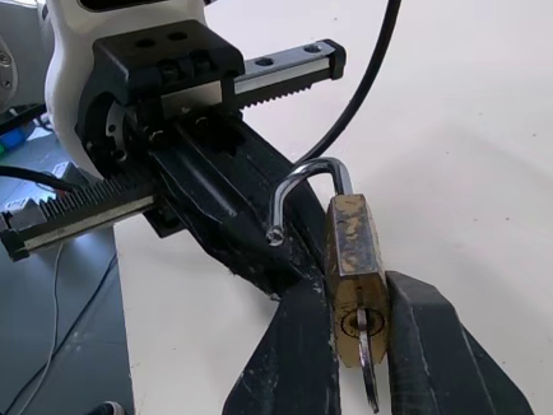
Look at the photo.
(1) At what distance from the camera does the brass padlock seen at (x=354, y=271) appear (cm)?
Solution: 8.8 centimetres
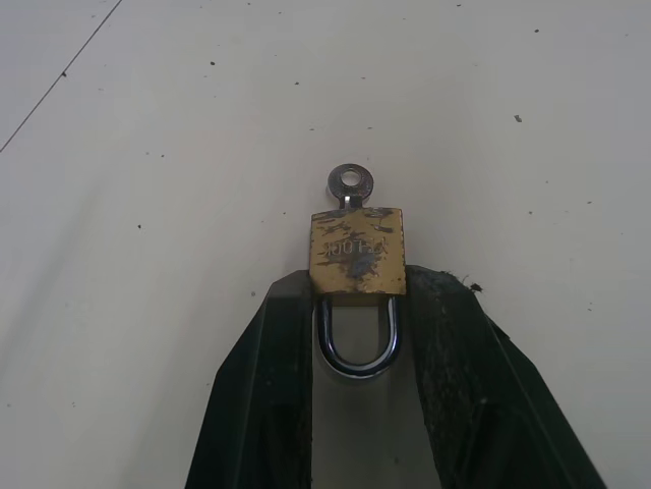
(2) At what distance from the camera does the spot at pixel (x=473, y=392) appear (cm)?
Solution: 6.1 centimetres
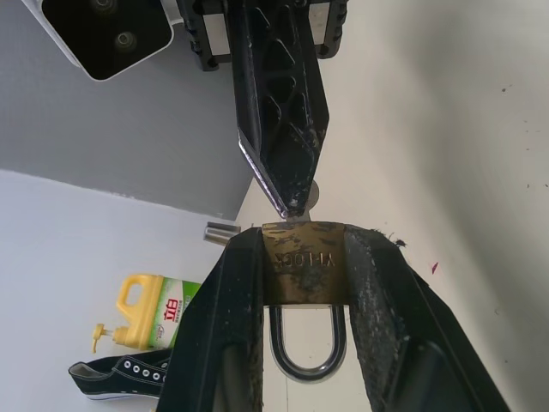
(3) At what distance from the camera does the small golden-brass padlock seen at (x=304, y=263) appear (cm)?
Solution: 8.6 centimetres
